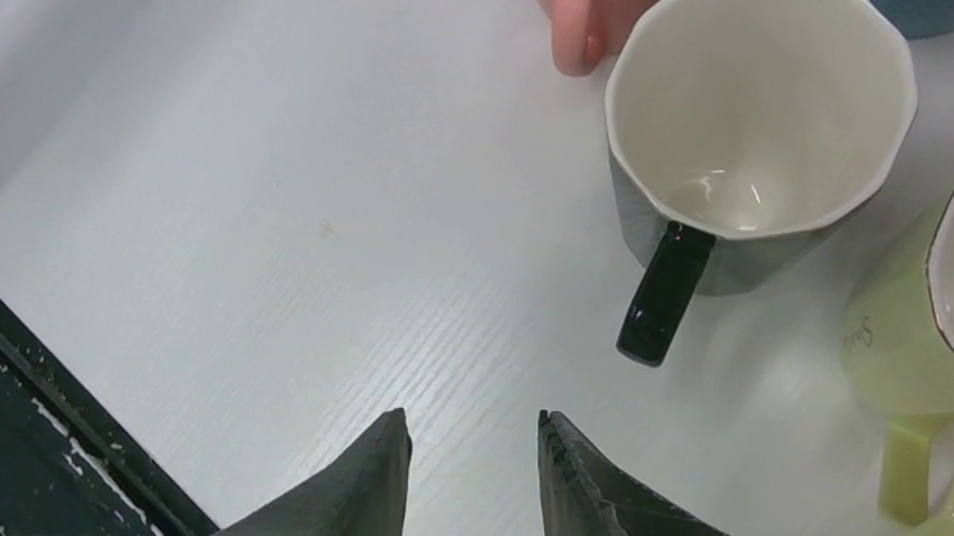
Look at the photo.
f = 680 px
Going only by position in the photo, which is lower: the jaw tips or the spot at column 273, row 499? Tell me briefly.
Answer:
In the photo, the spot at column 273, row 499 appears lower than the jaw tips.
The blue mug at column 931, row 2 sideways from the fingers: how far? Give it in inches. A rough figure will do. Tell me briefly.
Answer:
7 inches to the right or so.
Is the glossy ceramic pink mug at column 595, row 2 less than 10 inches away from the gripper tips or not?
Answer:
yes
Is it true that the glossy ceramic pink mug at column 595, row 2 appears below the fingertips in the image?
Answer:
No.
